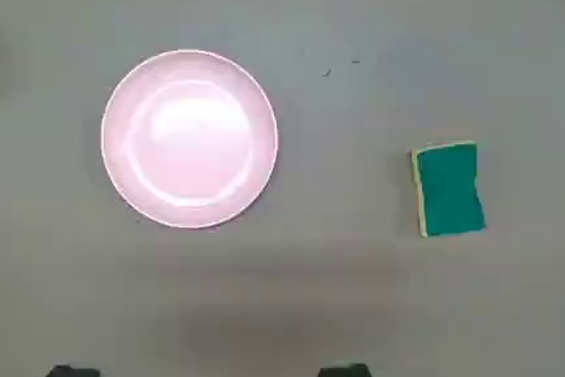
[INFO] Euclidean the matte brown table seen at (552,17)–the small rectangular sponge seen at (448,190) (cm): 22.9
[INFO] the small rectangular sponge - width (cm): 6.9
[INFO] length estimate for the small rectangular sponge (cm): 10.3
